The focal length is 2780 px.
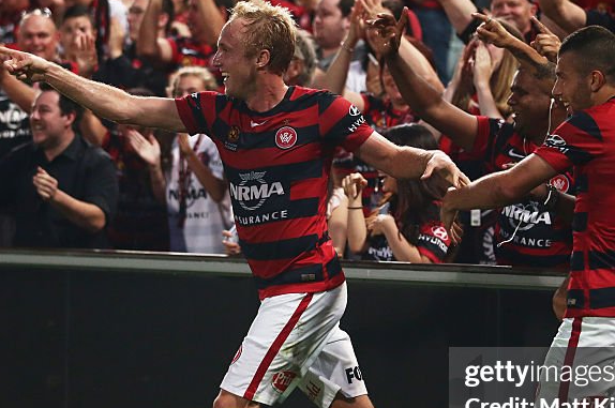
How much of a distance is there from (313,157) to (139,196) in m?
6.63

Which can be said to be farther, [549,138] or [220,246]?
[220,246]

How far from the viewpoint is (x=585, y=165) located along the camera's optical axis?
1088cm

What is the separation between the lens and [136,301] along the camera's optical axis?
15262mm

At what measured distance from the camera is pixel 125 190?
1832 cm

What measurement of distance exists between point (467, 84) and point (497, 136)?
9.60 feet

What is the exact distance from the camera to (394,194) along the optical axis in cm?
1523

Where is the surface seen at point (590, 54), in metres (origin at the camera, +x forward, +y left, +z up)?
(11.05, -1.13, 0.60)

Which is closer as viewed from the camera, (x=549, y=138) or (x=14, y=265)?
(x=549, y=138)

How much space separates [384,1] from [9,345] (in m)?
3.25

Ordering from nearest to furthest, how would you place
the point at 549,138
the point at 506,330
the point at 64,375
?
the point at 549,138, the point at 506,330, the point at 64,375

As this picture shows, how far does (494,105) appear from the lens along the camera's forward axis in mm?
16318

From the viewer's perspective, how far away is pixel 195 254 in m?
15.0

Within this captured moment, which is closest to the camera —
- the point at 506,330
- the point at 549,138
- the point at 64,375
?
the point at 549,138

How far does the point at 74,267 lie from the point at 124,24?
7.66 meters

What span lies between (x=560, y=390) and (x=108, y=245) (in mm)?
6587

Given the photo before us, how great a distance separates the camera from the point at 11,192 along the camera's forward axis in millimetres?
17562

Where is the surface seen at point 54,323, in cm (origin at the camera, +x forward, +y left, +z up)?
(1575, 143, -68)

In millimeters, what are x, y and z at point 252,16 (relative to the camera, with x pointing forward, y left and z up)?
(11696, 231, 786)

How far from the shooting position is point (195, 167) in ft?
56.4

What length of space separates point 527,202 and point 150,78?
737 cm

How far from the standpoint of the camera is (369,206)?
53.1 feet

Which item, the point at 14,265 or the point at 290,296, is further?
the point at 14,265
